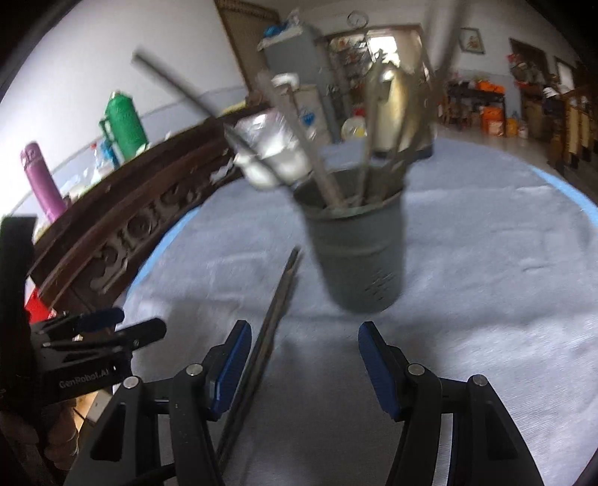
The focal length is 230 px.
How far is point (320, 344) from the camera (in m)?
0.174
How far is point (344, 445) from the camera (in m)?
0.110
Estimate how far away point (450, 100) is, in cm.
245.9
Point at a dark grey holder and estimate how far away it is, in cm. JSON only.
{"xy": [358, 245], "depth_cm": 13.5}
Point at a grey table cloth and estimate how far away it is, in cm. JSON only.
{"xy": [480, 196], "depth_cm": 25.3}
